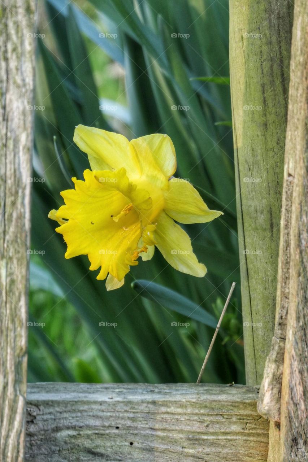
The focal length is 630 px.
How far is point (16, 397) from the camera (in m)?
0.235
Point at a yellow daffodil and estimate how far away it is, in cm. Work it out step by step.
Pixel: (129, 205)
Edges: (82, 125), (187, 273)
Apparent size = √((187 − 82)² + (273 − 125)²) = 181 px
True size ≈ 9.9 cm
Distance = focal length × true size / apparent size = 630 × 9.9 / 181 = 34.5 cm
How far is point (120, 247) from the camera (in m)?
0.334
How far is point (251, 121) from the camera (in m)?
0.309
